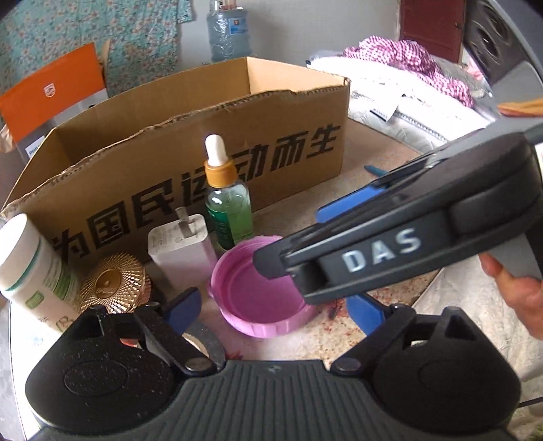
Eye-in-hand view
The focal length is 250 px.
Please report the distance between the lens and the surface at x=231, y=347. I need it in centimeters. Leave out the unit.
15.8
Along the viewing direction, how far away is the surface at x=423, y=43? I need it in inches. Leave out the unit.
71.1
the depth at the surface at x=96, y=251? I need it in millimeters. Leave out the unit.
169
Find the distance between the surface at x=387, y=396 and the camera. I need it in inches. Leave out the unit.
1.8
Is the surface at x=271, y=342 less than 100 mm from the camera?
no
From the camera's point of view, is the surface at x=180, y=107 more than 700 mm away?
no
